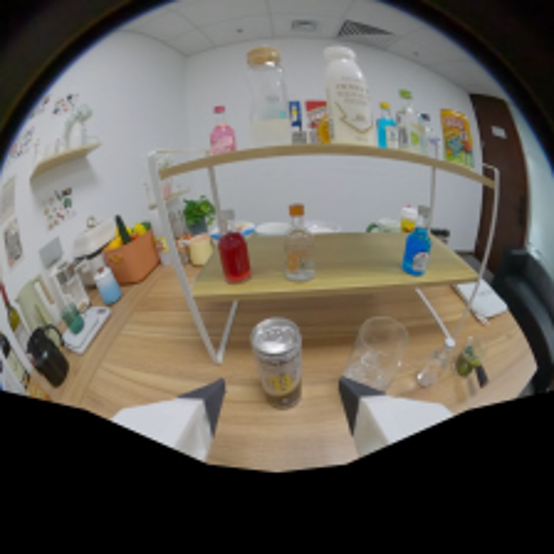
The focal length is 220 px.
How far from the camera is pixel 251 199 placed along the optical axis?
77.45 inches

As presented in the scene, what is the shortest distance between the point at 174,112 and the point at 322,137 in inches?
72.62

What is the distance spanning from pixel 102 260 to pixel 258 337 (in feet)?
2.38

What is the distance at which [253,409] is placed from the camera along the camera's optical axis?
285mm

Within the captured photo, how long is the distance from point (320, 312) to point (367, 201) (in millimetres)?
1857

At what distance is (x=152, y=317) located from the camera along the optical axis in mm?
488

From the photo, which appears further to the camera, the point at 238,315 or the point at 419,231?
the point at 238,315

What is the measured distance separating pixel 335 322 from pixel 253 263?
0.21 m

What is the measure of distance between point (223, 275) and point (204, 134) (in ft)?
6.47

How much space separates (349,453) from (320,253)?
1.036 ft

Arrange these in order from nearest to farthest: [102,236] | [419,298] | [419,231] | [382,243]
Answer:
[419,231] → [382,243] → [419,298] → [102,236]

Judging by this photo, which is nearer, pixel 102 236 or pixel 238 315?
pixel 238 315

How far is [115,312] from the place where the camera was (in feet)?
1.68

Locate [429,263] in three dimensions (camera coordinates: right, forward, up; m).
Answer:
(0.254, 0.295, 0.025)

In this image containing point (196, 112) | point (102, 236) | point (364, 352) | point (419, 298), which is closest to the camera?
point (364, 352)

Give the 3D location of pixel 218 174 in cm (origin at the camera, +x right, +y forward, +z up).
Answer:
(-55.5, 184.0, 99.4)

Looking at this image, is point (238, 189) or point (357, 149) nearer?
point (357, 149)

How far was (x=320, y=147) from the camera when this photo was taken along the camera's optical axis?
7.02 inches

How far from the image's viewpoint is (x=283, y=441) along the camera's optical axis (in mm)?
235

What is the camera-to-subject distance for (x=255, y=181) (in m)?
1.88

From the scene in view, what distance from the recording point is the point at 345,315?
1.471 feet

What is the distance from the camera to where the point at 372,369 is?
211mm

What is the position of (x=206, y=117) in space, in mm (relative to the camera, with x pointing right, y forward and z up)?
(-663, 1518, 1516)
